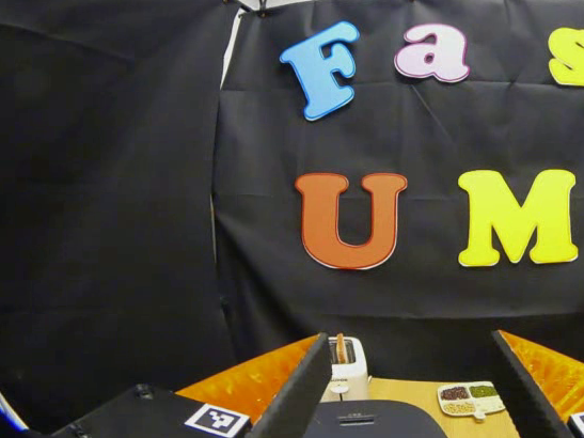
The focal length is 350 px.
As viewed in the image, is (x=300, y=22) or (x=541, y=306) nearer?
(x=541, y=306)

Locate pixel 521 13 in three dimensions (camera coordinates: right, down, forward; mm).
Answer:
(626, -715, 670)

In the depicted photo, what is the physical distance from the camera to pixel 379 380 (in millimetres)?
766

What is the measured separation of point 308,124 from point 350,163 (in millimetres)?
191

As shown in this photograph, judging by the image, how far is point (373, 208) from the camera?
896mm

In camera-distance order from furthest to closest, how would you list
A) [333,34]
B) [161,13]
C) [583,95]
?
[333,34], [161,13], [583,95]

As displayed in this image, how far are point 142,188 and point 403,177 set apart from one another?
0.698 meters

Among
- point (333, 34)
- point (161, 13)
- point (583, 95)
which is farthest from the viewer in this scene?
point (333, 34)

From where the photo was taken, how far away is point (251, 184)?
1016 mm

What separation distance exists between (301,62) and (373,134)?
363 millimetres

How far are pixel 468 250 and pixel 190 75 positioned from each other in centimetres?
96.7

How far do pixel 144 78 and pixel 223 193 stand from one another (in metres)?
0.454

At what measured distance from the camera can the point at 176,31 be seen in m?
0.829

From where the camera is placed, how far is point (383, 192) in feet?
2.886

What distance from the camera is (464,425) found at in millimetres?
503

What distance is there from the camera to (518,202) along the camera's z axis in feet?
2.376

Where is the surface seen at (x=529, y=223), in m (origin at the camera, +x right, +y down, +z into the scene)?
(0.595, 0.026, 0.715)

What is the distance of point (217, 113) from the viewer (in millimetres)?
1029

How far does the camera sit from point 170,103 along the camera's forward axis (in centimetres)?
87.7

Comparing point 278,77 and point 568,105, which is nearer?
point 568,105

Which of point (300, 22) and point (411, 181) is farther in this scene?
point (300, 22)

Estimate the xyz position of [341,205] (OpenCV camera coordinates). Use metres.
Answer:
(0.135, -0.041, 0.930)

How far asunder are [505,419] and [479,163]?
2.352 feet
